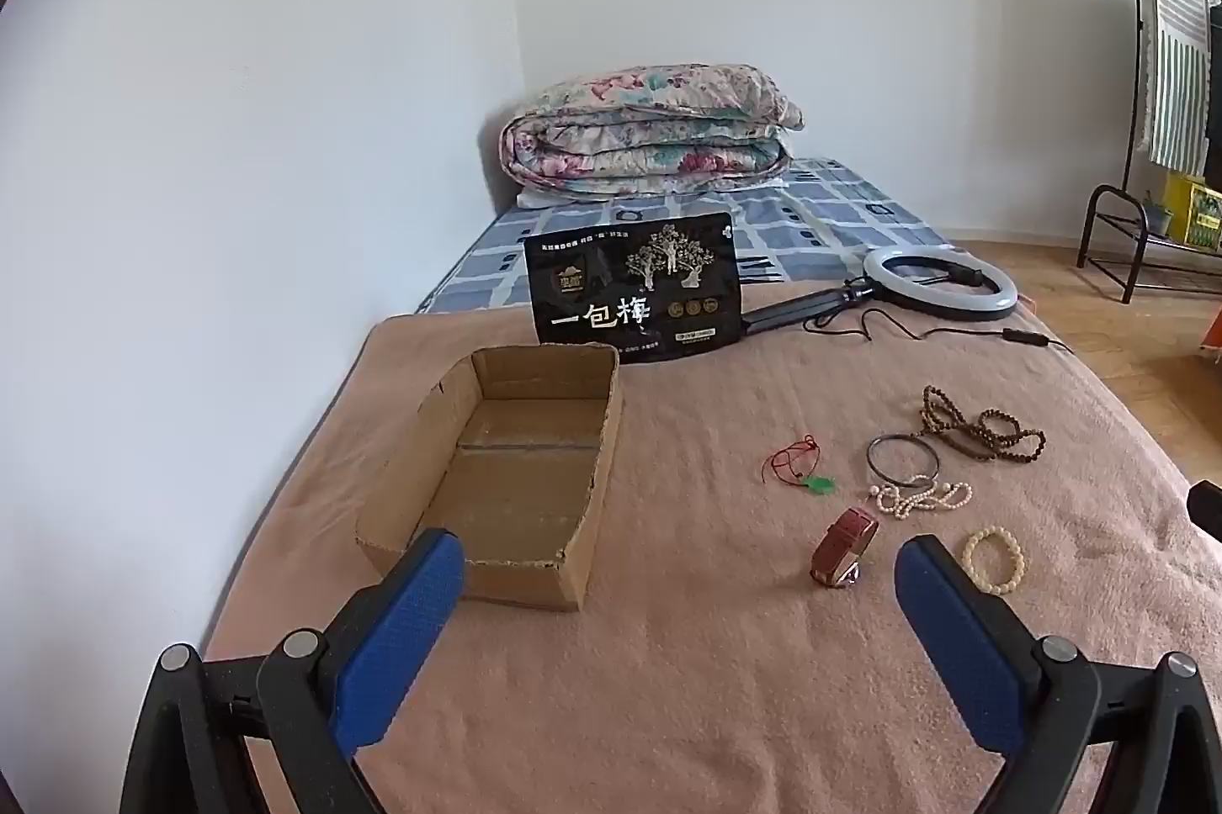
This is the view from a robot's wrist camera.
**Question:** Measure the width of the black snack bag seen at [652, 291] from the image. [centimetres] A rough figure will do.
**Answer:** 16 cm.

**Question:** I'd like the real length of the black snack bag seen at [652, 291], please. [centimetres] A rough figure will do.
**Answer:** 23 cm.

**Question:** Distance, the black snack bag seen at [652, 291] to the cardboard box seen at [502, 458] in centimetres? A rough figure will do.
**Answer:** 25 cm.

